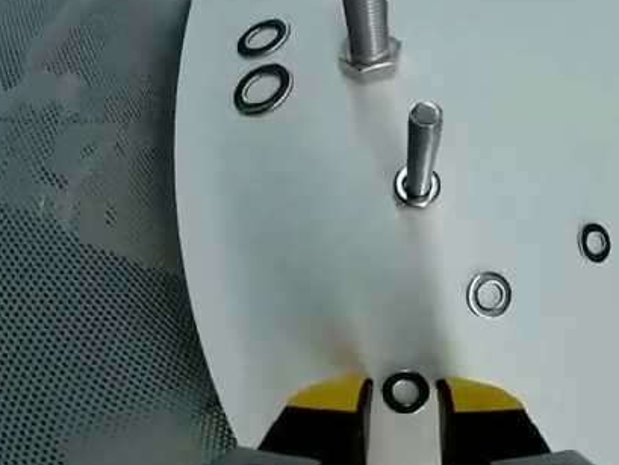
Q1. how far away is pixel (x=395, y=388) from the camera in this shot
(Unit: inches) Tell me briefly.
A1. About 4.6 inches.

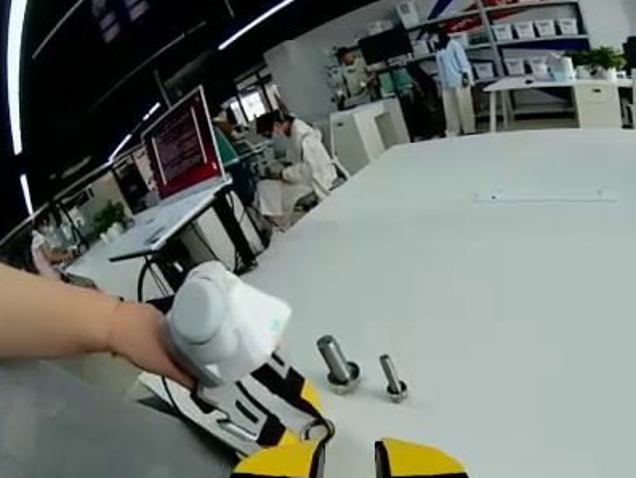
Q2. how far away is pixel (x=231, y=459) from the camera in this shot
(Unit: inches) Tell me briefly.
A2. About 12.9 inches.

